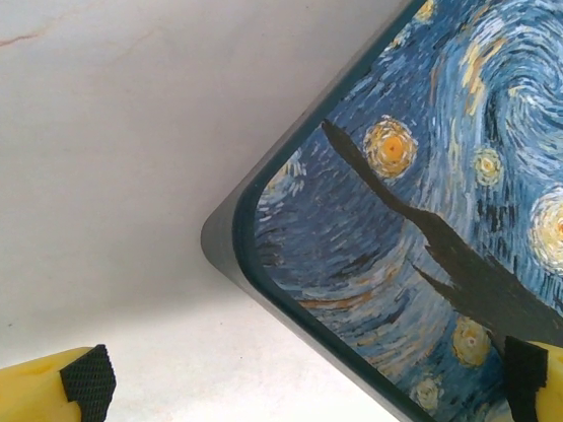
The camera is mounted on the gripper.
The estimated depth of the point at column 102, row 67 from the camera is 0.137 m.
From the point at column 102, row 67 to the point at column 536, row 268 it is 0.143 m.
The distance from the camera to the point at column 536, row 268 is 0.091 m.
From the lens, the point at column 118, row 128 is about 0.137 m away.
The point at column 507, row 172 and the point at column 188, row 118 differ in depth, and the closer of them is the point at column 507, row 172.
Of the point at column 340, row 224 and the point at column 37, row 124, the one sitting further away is the point at column 37, row 124.
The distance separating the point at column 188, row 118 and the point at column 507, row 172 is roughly 0.104 m.
